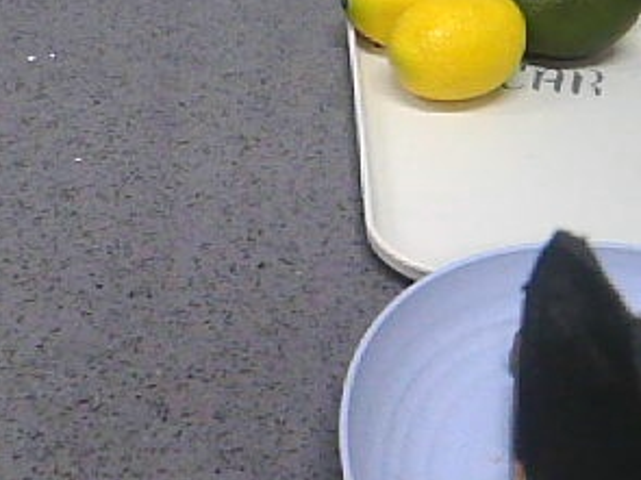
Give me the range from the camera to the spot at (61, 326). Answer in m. I'd estimate 0.408 m.
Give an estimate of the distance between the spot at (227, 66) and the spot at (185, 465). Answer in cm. Around 28.0 cm.
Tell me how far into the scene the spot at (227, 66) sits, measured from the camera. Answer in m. Its depth is about 0.586 m.
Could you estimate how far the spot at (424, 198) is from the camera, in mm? That's 500 mm.
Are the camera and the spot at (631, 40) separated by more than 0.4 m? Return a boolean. true
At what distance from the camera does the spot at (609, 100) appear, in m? 0.594 m or so.
